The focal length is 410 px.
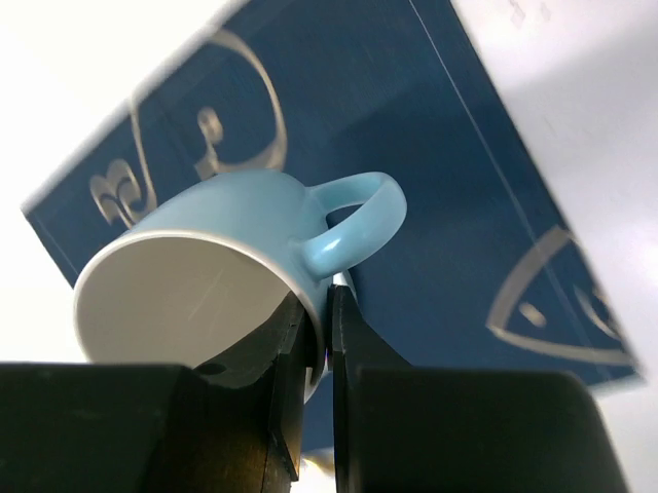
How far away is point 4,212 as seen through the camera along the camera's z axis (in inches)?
17.81

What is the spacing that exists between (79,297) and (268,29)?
0.788 ft

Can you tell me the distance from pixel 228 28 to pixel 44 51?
0.20 meters

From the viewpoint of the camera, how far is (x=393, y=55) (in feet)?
0.89

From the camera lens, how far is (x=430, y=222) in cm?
29.2

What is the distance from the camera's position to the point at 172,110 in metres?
0.34

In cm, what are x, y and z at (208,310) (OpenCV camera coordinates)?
(-5.9, 3.0, 18.1)

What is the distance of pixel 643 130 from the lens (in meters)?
0.24

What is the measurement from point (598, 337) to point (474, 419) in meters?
0.30

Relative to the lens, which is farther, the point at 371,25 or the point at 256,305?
the point at 371,25

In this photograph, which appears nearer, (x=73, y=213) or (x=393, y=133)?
(x=393, y=133)

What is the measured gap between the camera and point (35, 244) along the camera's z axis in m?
0.45

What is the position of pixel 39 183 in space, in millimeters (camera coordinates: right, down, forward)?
(-314, -63, 420)

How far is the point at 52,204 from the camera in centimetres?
42.2

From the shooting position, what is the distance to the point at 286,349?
87 millimetres

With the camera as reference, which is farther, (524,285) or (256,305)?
(524,285)

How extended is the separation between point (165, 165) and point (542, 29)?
30.7cm
